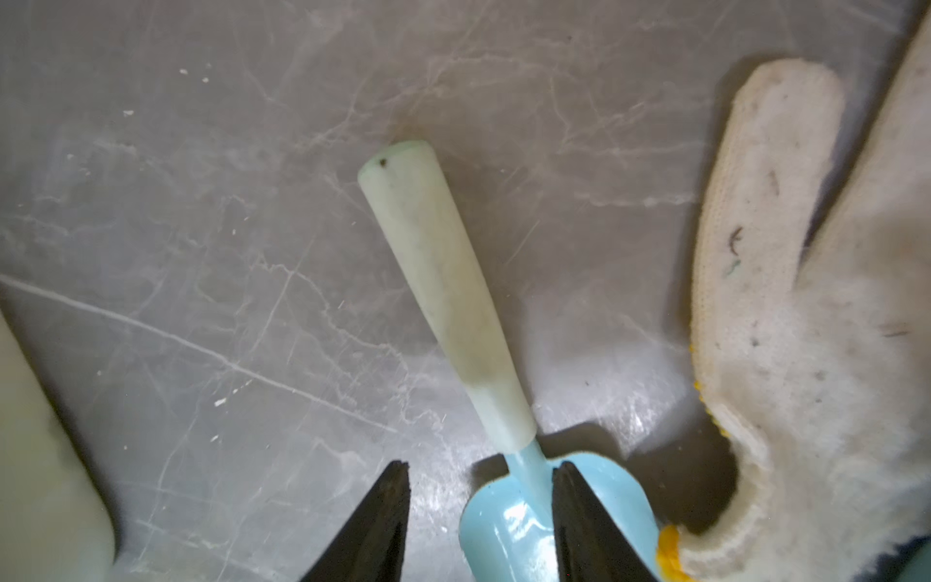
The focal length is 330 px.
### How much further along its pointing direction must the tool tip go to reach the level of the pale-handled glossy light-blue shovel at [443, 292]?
3.2 centimetres

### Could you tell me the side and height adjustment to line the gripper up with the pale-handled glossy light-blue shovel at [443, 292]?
Left: 1.1 centimetres, then up: 4.1 centimetres

